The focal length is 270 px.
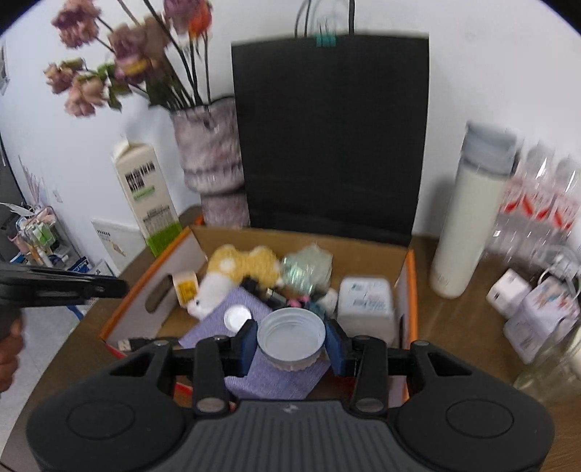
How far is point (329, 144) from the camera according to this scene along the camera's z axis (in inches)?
12.25

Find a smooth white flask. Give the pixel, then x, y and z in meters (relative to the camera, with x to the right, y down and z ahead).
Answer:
(468,225), at (0.203, -0.041, 0.261)

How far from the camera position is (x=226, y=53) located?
341mm

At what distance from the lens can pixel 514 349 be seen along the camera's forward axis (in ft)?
0.83

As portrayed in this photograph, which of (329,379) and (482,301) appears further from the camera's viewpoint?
(482,301)

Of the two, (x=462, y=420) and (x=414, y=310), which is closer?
(x=462, y=420)

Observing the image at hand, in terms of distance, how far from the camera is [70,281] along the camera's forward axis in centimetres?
14.4

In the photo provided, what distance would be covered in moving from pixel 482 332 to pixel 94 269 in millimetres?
1609

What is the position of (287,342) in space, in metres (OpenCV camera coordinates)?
(-0.003, 0.042, 0.135)

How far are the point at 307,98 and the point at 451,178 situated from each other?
0.26 meters

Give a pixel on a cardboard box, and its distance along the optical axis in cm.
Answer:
[409, 269], 28.7 cm

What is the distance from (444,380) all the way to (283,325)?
95 millimetres

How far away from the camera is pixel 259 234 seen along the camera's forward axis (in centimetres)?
36.6

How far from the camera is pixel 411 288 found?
0.27 metres

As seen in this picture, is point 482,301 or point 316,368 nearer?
point 316,368

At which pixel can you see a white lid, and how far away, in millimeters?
(291,336), 137 millimeters

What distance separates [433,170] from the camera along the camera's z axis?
0.37 m

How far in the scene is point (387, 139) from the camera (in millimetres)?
272

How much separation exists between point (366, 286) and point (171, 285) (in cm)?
26.6

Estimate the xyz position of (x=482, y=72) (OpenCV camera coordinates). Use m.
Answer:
(0.263, -0.261, 0.232)
